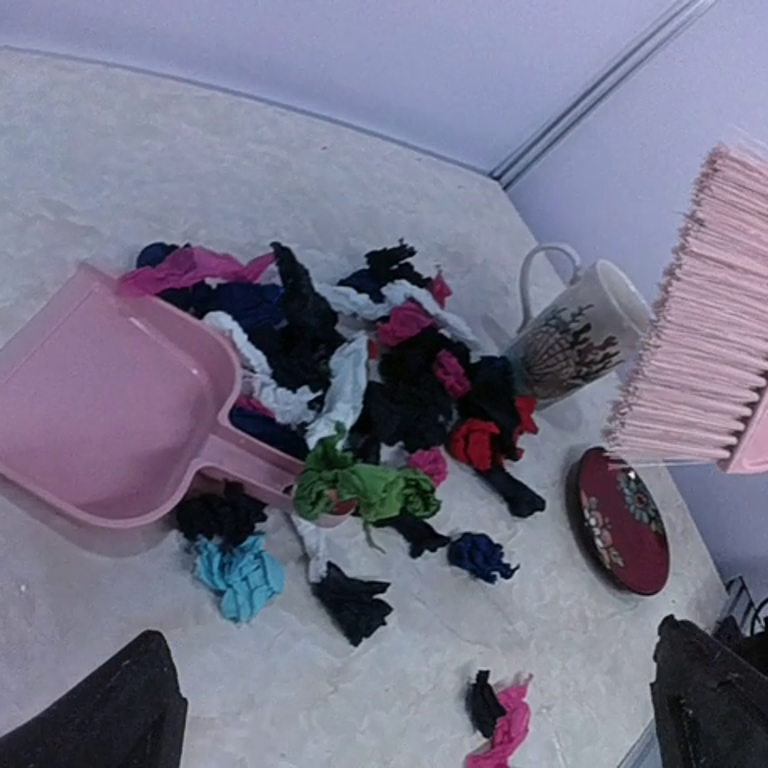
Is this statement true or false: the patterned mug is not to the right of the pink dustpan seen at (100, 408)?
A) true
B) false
B)
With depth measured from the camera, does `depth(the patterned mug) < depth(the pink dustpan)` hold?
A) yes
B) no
B)
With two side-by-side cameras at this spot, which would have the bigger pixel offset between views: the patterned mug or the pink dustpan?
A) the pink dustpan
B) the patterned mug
A)
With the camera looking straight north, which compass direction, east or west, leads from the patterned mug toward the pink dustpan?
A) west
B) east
A)
